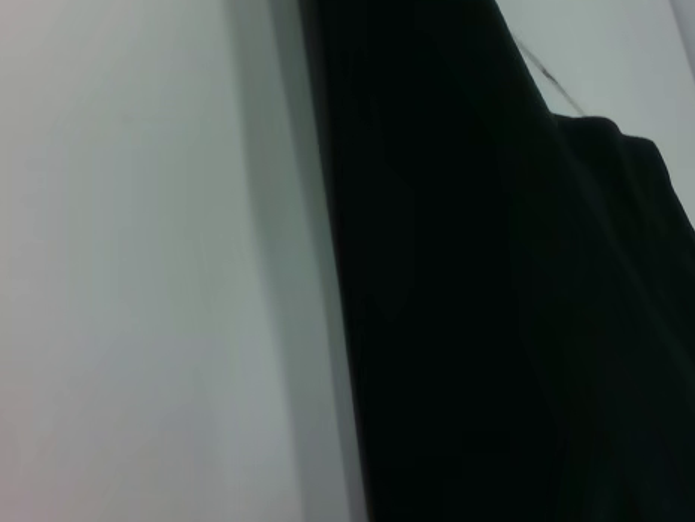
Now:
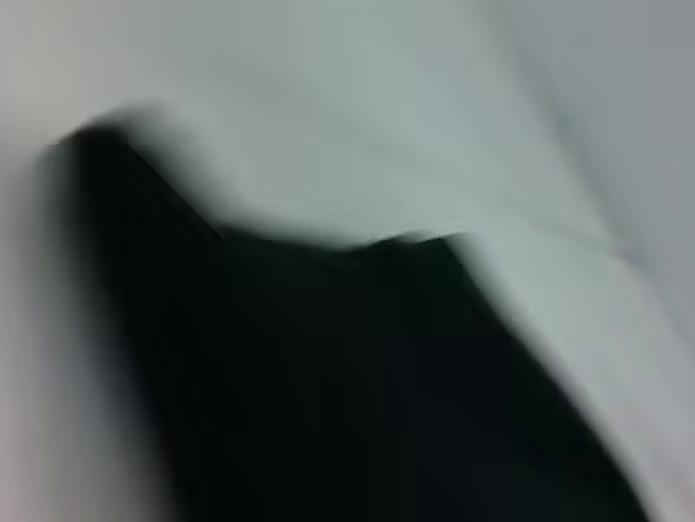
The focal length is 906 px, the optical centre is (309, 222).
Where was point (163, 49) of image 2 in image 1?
out of view
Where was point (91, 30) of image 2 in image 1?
out of view
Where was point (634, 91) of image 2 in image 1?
out of view
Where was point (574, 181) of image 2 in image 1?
out of view
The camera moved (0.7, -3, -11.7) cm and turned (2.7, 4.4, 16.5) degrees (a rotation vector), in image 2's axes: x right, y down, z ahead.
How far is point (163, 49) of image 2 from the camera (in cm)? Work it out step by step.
Match in image 1: out of view, so can't triangulate
Estimated depth ≈ 42.3 cm
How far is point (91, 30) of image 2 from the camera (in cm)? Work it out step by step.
Match in image 1: out of view, so can't triangulate
Estimated depth ≈ 38.5 cm
